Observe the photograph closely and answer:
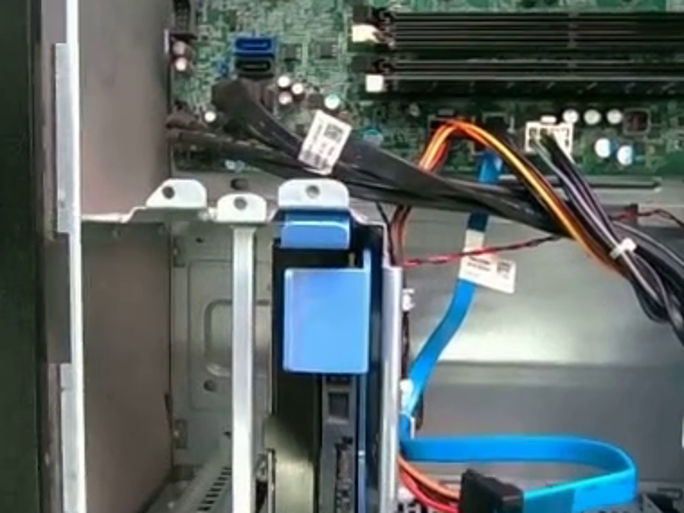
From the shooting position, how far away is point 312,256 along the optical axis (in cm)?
17.9

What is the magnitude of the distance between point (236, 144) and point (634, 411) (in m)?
0.219

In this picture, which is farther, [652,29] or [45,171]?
[652,29]

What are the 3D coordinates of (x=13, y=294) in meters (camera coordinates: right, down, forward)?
(-0.077, 0.009, 0.163)

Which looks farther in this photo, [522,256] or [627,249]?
[522,256]

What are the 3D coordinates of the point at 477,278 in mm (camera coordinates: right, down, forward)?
(51, 8, 272)

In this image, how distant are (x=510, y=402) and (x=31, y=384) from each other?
231 millimetres

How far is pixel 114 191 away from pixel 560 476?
23.6 cm

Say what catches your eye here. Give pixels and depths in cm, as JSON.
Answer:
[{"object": "disk", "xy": [341, 456], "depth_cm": 18.5}]

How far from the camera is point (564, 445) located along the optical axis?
216mm

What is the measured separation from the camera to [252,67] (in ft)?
1.008

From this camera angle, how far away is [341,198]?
17.4cm

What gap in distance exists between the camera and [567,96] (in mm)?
304

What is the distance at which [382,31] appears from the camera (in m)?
0.296

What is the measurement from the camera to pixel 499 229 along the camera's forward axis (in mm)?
272

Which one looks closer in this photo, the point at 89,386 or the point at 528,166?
the point at 89,386

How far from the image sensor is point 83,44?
9.01 inches

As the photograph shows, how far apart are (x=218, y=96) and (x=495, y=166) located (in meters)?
0.111
